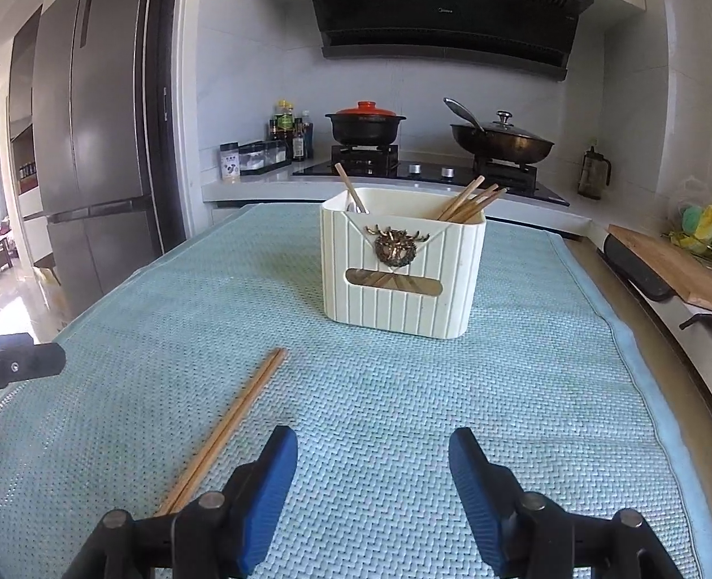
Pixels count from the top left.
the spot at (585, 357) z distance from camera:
317 mm
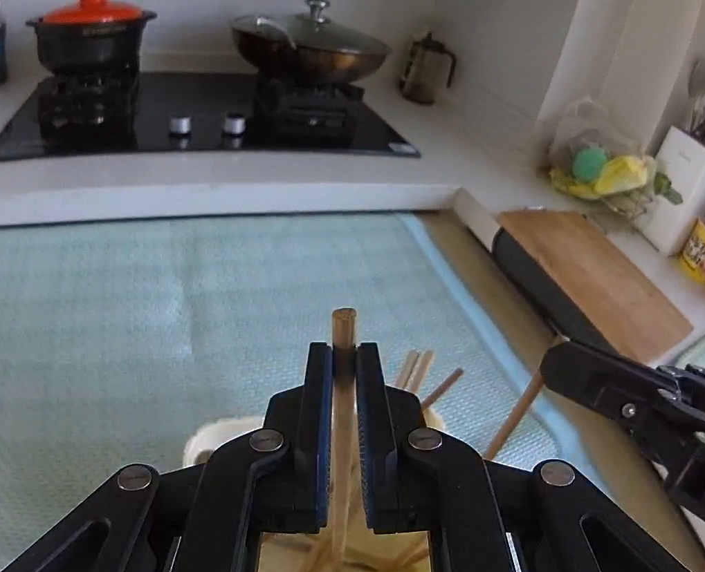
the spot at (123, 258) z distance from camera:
458 mm
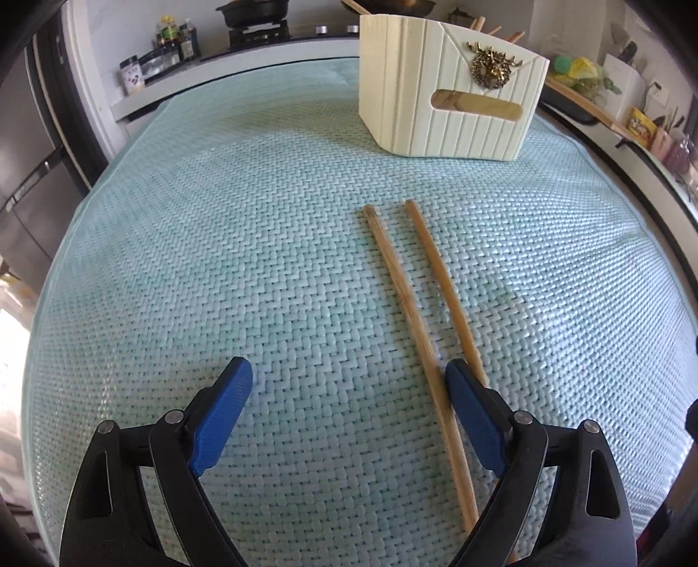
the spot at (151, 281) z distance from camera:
143 mm
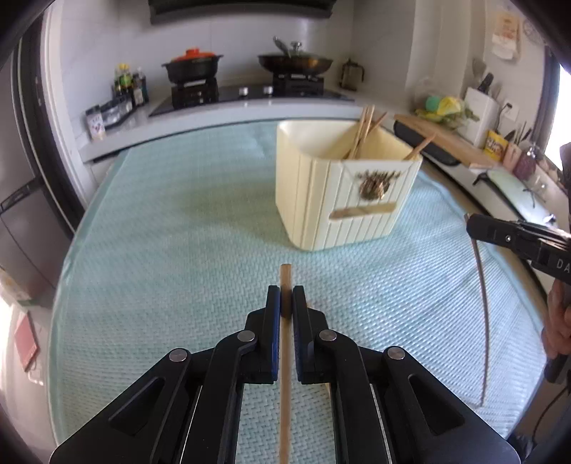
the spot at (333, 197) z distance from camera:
212 mm
